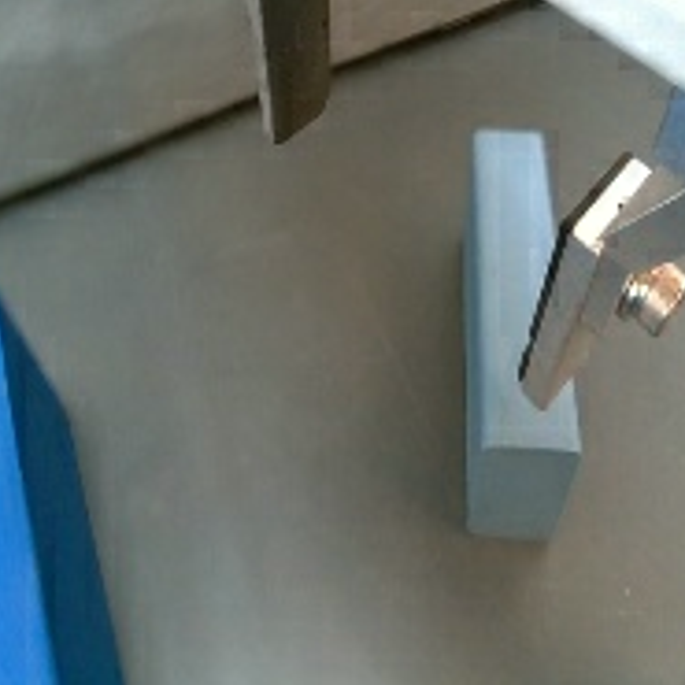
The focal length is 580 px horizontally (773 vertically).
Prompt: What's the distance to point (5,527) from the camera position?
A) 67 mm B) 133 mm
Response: B

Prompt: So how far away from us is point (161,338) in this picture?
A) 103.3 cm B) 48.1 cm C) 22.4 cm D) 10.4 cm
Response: C

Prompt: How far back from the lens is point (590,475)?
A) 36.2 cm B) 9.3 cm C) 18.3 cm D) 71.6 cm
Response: C

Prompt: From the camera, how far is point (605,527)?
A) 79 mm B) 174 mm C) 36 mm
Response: B

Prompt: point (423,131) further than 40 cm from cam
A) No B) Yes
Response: A

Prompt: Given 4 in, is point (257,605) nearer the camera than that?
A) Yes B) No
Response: B

